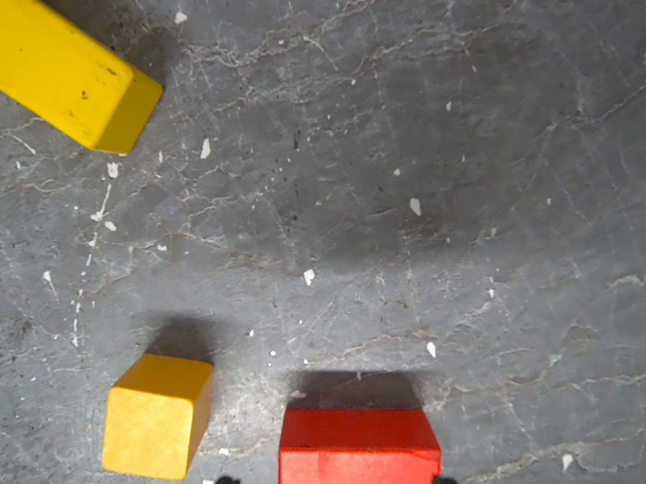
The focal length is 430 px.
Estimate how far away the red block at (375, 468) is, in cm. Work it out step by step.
Real size ≈ 5.9 cm
Endpoints: (278, 467), (439, 469)
Size in pixels = √((439 - 278)² + (469 - 467)²) = 161 px
Distance from the camera = focal length · real size / size in pixels = 430 · 5.9 / 161 = 15.8 cm
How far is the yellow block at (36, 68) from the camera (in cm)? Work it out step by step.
Real size ≈ 2.8 cm
Endpoints: (15, 99), (68, 21)
Size in pixels = √((68 - 15)² + (99 - 21)²) = 94 px
Distance from the camera = focal length · real size / size in pixels = 430 · 2.8 / 94 = 12.8 cm
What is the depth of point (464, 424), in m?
0.189
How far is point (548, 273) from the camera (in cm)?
18.0
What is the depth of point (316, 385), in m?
0.184
